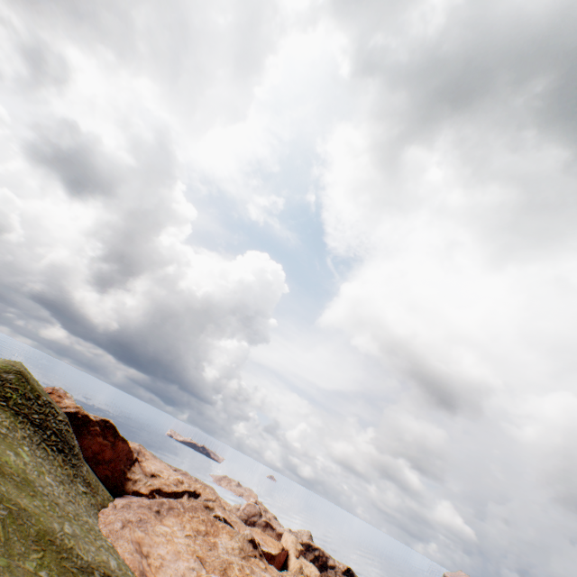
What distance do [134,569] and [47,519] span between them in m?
10.8

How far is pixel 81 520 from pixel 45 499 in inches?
230

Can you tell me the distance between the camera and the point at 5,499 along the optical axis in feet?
66.2

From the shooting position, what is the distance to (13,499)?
821 inches

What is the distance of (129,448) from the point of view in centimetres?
5828

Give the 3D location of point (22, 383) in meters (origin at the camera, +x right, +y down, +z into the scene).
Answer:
(-34.80, 12.47, 37.81)

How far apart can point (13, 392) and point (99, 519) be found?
18.7 m

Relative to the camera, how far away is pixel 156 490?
6050 cm

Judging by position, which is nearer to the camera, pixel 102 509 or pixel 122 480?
pixel 102 509

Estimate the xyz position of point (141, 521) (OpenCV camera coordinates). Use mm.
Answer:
(-19392, 30848, 38188)

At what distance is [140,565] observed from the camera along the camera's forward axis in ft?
93.3

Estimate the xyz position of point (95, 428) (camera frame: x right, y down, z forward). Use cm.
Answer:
(-3454, 2504, 5153)

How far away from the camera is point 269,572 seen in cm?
4888

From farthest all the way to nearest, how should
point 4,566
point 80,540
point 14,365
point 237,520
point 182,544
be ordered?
point 237,520, point 14,365, point 182,544, point 80,540, point 4,566

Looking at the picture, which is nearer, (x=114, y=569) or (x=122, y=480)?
(x=114, y=569)

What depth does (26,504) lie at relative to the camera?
21.7 metres

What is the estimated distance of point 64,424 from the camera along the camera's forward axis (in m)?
40.4

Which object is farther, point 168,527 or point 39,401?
point 168,527

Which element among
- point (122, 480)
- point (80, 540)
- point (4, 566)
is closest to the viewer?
point (4, 566)

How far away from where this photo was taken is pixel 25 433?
33500 millimetres

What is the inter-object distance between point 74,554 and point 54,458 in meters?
18.3

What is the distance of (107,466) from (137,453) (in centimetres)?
1952

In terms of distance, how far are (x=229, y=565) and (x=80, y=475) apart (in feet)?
74.8
